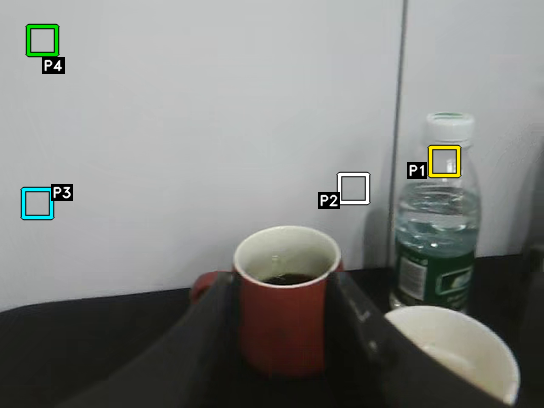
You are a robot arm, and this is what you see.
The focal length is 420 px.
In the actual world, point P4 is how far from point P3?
0.157 m
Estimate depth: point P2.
0.460 m
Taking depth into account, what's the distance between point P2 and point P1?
0.147 m
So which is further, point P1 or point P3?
point P3
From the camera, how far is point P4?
0.356 m
